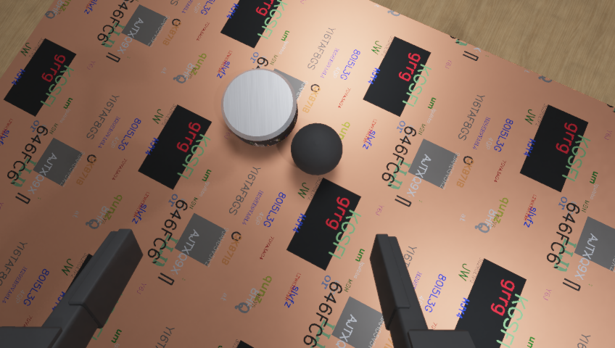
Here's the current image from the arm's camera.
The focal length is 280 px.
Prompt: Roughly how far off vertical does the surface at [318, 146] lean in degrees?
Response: 83

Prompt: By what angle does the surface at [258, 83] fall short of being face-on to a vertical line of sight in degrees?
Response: 0

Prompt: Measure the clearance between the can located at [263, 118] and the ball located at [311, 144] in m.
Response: 0.012

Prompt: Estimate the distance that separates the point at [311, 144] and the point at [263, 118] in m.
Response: 0.066

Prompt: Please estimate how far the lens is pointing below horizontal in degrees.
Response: 82

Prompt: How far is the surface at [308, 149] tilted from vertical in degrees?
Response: 68

